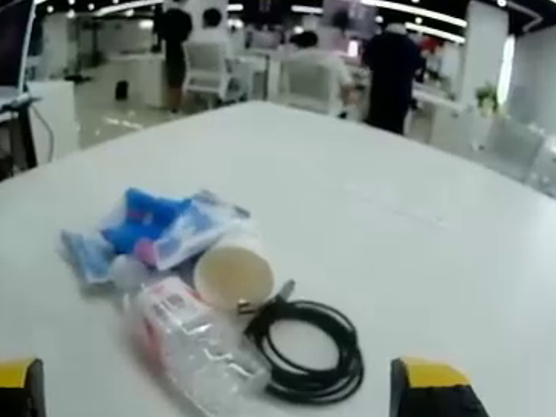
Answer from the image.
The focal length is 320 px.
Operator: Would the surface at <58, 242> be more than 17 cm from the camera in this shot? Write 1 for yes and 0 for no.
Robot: 1
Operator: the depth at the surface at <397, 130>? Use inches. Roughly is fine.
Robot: 109 in
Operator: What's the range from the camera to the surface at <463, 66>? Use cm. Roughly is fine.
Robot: 462 cm
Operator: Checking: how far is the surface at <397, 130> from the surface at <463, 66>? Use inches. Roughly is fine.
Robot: 134 in
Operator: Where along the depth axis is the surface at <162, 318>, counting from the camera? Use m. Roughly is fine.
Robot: 0.21 m
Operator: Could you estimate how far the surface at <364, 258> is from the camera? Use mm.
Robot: 406 mm
